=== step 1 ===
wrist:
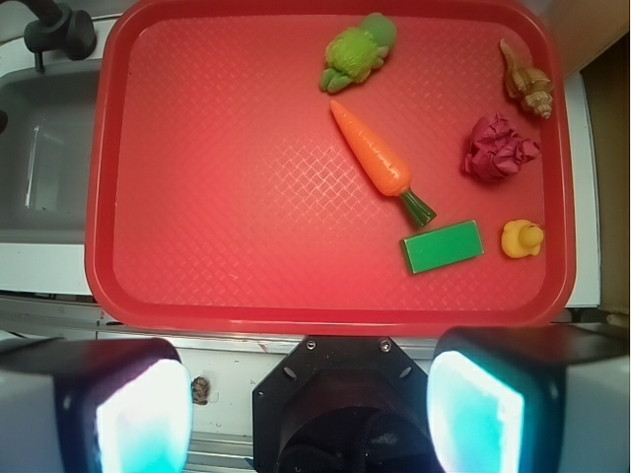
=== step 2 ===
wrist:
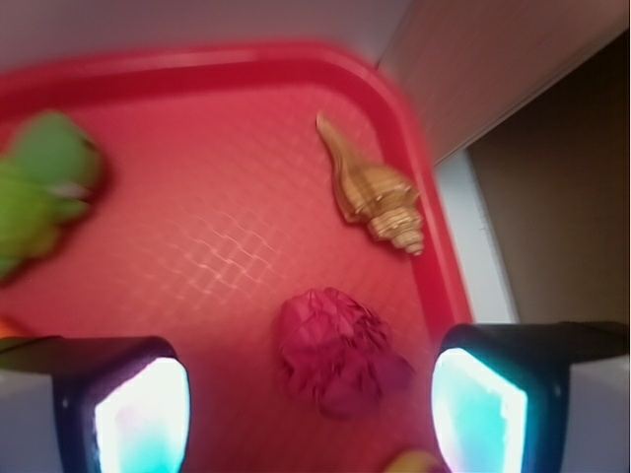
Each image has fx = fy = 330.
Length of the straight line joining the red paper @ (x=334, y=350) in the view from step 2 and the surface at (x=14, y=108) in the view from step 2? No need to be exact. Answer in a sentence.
distance from the red paper @ (x=334, y=350) in the view from step 2 to the surface at (x=14, y=108) in the view from step 2 is roughly 181mm

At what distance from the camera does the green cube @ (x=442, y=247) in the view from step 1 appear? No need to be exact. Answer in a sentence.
The green cube @ (x=442, y=247) in the view from step 1 lies at roughly 258mm from the camera.

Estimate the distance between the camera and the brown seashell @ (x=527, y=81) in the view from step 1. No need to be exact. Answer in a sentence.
The estimated depth of the brown seashell @ (x=527, y=81) in the view from step 1 from the camera is 254mm.

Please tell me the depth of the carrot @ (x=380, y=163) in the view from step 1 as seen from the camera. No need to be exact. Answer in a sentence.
From the look of it, the carrot @ (x=380, y=163) in the view from step 1 is 255mm from the camera.

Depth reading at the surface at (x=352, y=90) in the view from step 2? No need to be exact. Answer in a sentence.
Looking through the camera, the surface at (x=352, y=90) in the view from step 2 is about 172mm away.

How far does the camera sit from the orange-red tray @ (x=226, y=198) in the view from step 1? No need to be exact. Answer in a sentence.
The z-distance from the camera to the orange-red tray @ (x=226, y=198) in the view from step 1 is 281mm.

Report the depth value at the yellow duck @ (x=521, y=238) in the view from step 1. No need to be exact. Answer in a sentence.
From the lens, the yellow duck @ (x=521, y=238) in the view from step 1 is about 254mm away.

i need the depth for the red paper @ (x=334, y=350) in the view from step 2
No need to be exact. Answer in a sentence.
The camera is separated from the red paper @ (x=334, y=350) in the view from step 2 by 116mm.

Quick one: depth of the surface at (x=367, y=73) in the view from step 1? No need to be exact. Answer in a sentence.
In camera coordinates, the surface at (x=367, y=73) in the view from step 1 has a depth of 272mm.

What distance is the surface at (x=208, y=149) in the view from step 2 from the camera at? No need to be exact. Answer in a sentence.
The surface at (x=208, y=149) in the view from step 2 appears at a camera distance of 158mm.

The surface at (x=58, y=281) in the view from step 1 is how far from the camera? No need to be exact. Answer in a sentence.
From the look of it, the surface at (x=58, y=281) in the view from step 1 is 288mm from the camera.

